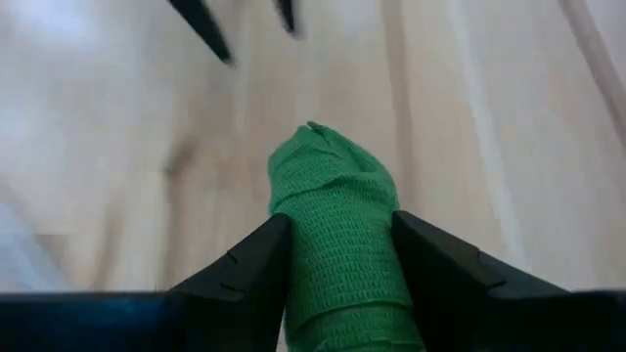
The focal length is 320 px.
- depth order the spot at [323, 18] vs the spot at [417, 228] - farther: spot at [323, 18]
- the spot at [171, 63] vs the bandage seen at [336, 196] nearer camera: bandage seen at [336, 196]
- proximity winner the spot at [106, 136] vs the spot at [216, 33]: spot at [216, 33]
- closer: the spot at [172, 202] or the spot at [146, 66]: spot at [172, 202]
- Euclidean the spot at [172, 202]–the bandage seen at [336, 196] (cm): 11
